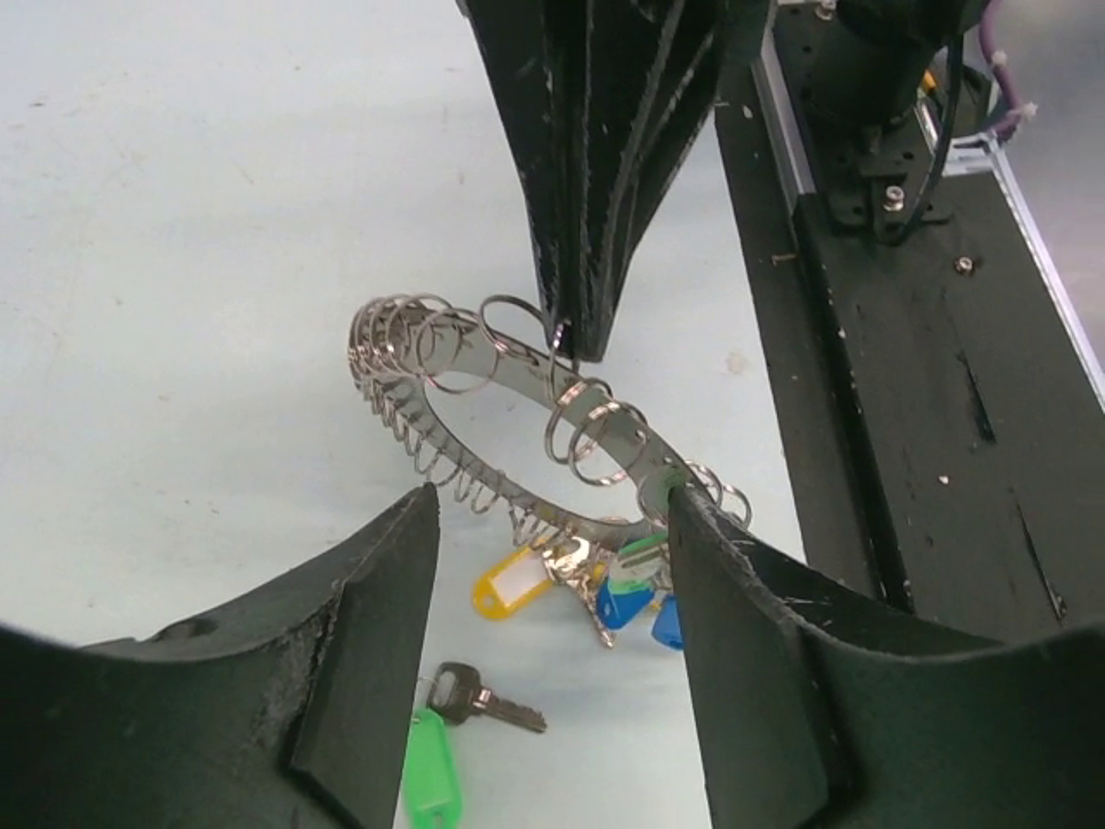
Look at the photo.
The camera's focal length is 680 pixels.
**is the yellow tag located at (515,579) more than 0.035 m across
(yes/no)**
no

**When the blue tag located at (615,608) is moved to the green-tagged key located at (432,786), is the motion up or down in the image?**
down

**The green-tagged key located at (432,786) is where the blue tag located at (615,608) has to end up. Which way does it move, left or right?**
left

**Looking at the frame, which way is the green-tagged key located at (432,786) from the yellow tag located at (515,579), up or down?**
down

